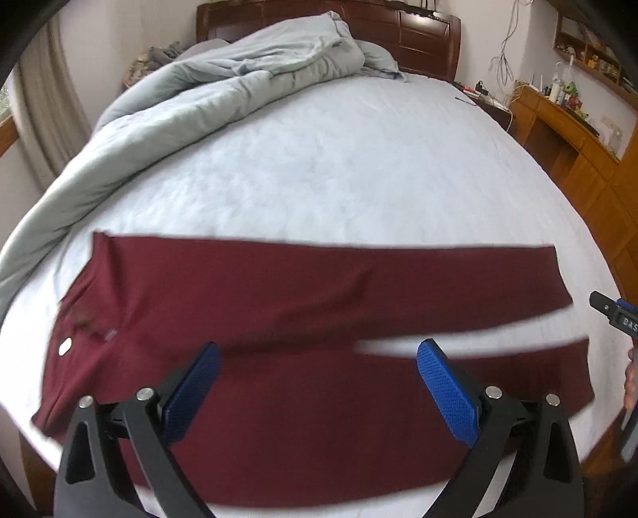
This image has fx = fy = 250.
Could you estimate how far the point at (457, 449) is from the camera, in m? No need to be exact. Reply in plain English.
The camera is separated from the point at (457, 449) by 0.18 m.
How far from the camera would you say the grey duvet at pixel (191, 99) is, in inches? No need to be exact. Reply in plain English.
In camera coordinates, the grey duvet at pixel (191, 99) has a depth of 20 in.
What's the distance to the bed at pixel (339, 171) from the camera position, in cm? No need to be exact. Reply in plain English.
Looking through the camera, the bed at pixel (339, 171) is about 47 cm away.
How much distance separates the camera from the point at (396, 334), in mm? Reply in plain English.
Measured from the camera, the point at (396, 334) is 266 mm away.
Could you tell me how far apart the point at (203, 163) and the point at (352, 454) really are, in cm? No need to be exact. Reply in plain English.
Measured in 3D, the distance from the point at (203, 163) to the point at (352, 454) is 59 cm.
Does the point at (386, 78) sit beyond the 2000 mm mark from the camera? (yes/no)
no
